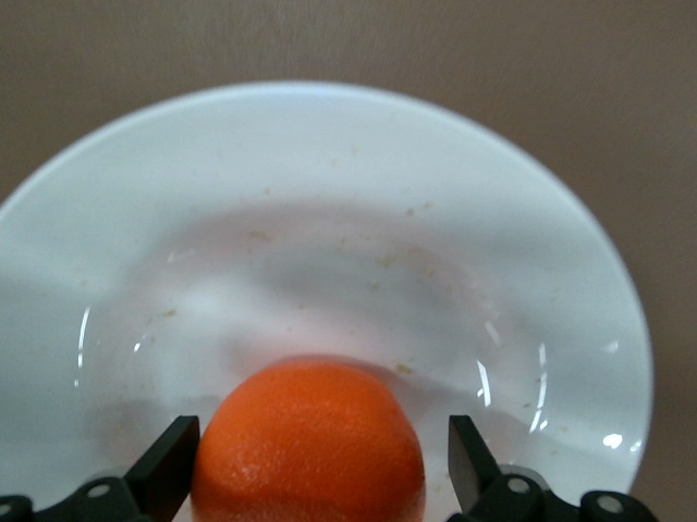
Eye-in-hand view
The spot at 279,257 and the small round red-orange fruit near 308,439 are 5.9 cm apart.
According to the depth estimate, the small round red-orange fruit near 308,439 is 11.9 cm from the camera.
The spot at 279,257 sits 14.4 cm from the camera.
